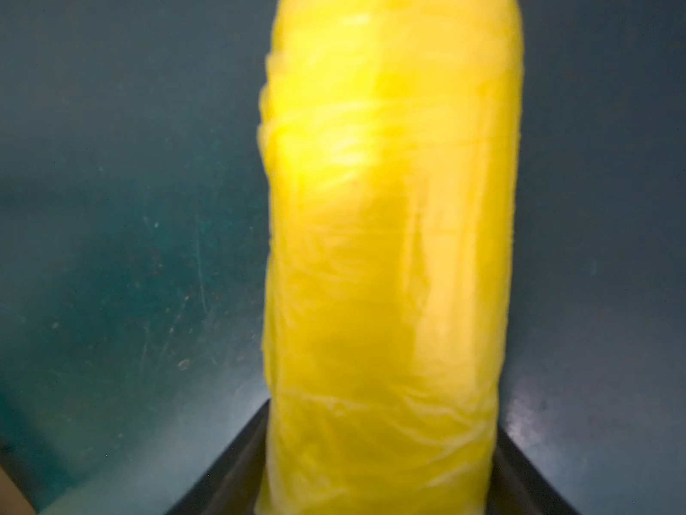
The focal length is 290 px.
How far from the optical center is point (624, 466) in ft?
0.286

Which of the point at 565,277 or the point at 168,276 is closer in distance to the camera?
the point at 565,277

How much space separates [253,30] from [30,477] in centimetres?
22.1

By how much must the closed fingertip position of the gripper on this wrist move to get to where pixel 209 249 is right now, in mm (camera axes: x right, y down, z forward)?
(-57, -52, 18)

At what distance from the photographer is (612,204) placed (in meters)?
0.079

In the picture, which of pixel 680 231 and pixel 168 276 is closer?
pixel 680 231

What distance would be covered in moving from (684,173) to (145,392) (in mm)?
203

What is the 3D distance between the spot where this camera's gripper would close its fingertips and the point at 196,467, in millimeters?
84

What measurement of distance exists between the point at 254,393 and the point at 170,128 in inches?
3.90

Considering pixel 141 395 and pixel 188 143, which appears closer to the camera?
pixel 188 143

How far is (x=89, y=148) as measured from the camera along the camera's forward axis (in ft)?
0.396

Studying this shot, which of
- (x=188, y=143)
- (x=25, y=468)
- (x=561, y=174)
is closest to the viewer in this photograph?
(x=561, y=174)

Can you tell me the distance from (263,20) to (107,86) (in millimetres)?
67

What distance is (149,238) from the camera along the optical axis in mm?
120

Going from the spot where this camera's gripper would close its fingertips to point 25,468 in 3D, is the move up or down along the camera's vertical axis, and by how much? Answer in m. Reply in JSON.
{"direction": "down", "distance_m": 0.049}

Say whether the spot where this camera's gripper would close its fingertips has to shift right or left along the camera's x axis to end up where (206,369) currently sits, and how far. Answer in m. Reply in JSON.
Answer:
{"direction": "left", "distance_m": 0.062}

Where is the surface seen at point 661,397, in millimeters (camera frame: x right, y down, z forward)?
(97, 40, 82)

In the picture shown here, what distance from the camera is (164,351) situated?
4.94 inches

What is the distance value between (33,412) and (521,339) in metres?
0.218

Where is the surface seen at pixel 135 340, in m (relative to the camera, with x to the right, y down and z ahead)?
(-0.087, 0.033, 0.128)

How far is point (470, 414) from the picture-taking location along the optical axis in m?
0.064

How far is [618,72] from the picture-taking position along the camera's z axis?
0.244 ft

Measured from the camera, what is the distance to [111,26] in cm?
11.1

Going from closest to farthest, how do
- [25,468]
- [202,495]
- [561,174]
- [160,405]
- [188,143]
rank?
[202,495], [561,174], [188,143], [160,405], [25,468]

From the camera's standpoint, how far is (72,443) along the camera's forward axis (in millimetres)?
146

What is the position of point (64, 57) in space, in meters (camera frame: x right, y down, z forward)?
(-0.107, -0.072, 0.118)

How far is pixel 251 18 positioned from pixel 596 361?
15.2 cm
